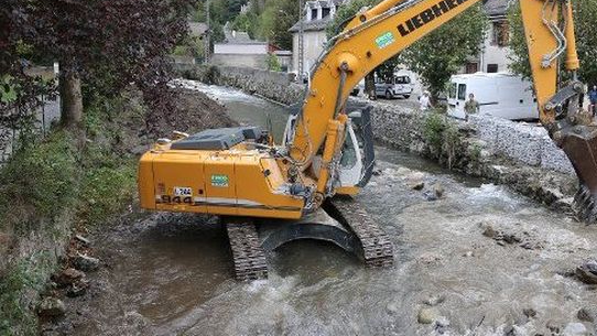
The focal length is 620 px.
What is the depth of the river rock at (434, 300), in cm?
840.6
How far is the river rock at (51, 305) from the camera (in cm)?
730.3
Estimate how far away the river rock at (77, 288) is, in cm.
822.7
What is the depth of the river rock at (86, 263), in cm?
901.6
